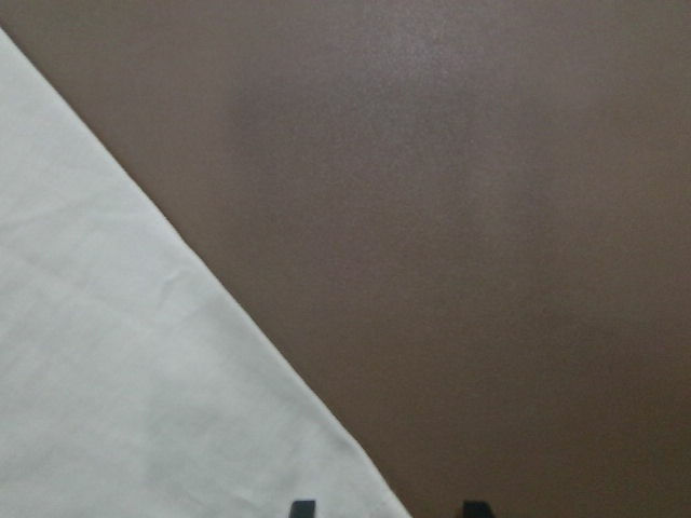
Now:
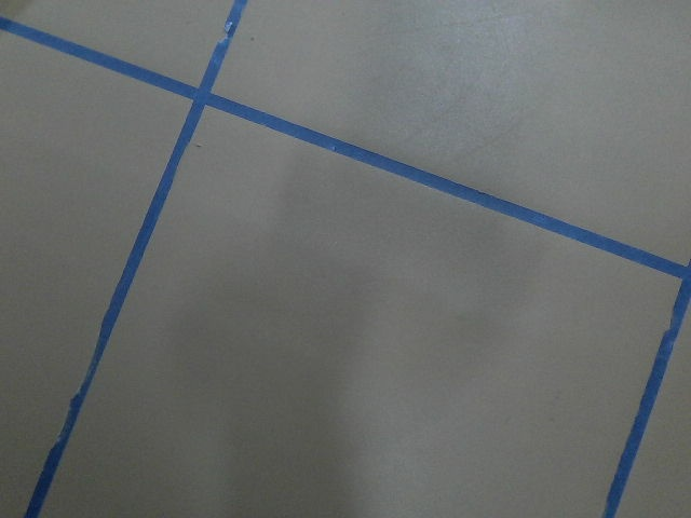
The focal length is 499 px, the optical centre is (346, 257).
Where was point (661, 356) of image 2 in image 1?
out of view
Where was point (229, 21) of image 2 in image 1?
out of view
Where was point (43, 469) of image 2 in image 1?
out of view
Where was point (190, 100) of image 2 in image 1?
out of view
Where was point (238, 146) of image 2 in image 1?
out of view
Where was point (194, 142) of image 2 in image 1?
out of view
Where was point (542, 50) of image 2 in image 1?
out of view
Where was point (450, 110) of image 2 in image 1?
out of view
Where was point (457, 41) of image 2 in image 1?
out of view
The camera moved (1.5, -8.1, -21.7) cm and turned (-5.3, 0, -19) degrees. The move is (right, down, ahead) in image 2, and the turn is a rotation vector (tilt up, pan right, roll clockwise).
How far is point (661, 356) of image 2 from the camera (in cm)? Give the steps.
Match in image 1: out of view, so can't triangulate
Estimated depth ≈ 37.5 cm
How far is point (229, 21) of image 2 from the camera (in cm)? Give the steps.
Match in image 1: out of view, so can't triangulate
Estimated depth ≈ 39.8 cm
